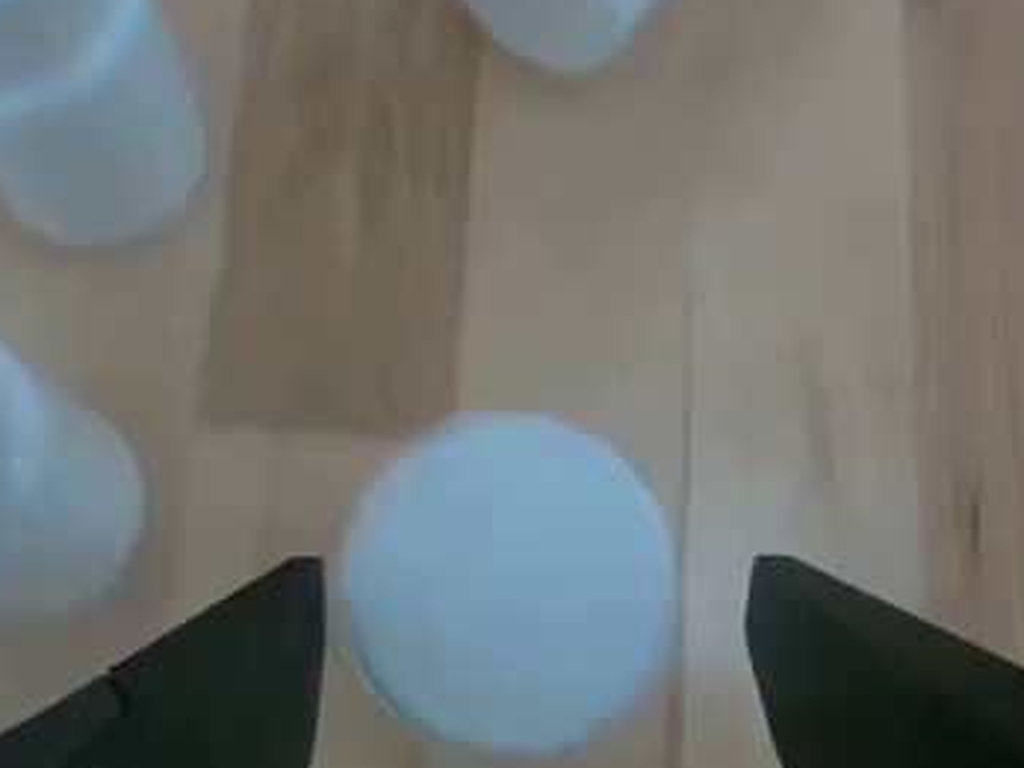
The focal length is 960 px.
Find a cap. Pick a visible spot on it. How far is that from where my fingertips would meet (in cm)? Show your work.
Where the fingertips would meet: pixel (542, 593), depth ≈ 10.9 cm
Cap: pixel (509, 553), depth ≈ 10.1 cm
Ahead = object depth - fingertip depth = 10.1 - 10.9 = -0.8 cm
Right of the fingertips ≈ -0.4 cm
Down from the fingertips ≈ -0.5 cm
Straight-line distance = √(ahead² + right² + down²) = √((-0.8)² + (-0.4)² + (-0.5)²) = 1.0 cm
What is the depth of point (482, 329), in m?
0.179
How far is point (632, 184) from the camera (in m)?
0.187
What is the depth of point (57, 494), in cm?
13.0
